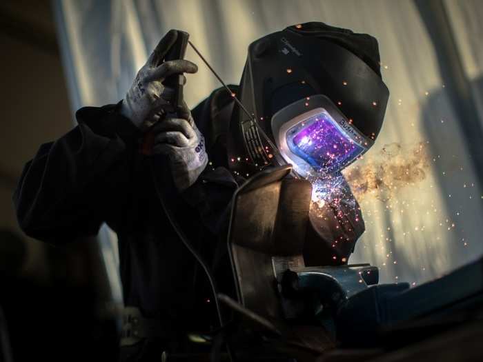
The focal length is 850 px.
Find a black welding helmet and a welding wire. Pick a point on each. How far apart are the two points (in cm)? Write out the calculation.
Black welding helmet: at (308, 101), depth ≈ 132.5 cm
Welding wire: at (240, 105), depth ≈ 135.7 cm
Difference in the image plane ≈ 10.5 cm
Depth difference = 135.7 - 132.5 = 3.2 cm
Straight-line distance = √(difference in the image plane² + depth difference²) = √(10.5² + 3.2²) = 11.0 cm
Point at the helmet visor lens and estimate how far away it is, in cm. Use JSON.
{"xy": [323, 143], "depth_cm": 136.7}
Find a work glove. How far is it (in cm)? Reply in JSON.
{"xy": [152, 84], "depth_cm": 125.1}
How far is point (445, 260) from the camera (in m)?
1.64
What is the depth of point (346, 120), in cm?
132.6
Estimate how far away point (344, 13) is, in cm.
176.5
